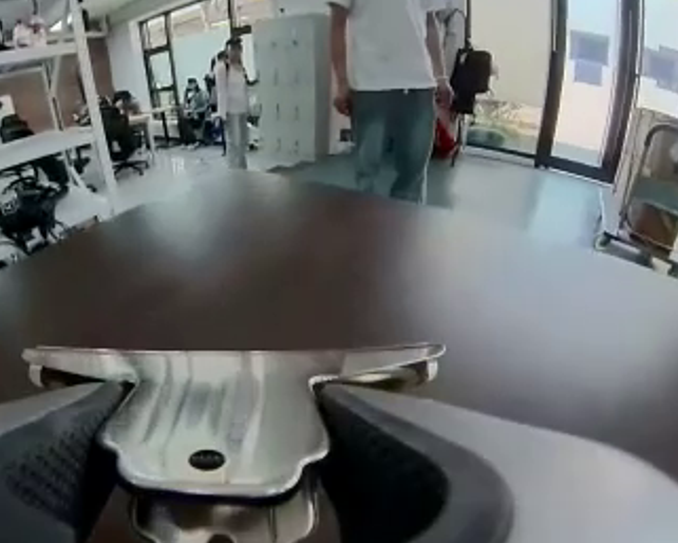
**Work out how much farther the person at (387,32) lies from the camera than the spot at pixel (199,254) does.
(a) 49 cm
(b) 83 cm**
b

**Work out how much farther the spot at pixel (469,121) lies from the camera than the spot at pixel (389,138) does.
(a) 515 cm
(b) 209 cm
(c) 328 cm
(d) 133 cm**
b

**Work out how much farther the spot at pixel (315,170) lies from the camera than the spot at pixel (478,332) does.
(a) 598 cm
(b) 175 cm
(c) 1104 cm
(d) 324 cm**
d

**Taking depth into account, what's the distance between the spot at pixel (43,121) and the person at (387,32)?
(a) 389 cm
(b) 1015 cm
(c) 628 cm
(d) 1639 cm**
c

